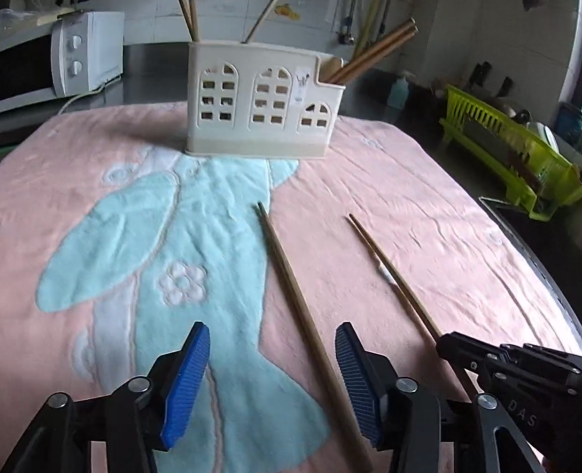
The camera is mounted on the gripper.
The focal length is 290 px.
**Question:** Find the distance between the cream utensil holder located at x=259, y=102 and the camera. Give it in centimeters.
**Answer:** 31 cm

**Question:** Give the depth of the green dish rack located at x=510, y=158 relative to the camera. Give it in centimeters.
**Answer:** 53 cm

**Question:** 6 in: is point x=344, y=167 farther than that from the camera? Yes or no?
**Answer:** yes

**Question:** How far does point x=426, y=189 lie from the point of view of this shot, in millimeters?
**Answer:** 398 mm

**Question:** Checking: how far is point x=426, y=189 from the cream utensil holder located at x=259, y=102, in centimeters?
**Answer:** 27 cm

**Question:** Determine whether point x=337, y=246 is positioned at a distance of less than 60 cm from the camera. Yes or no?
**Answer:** yes

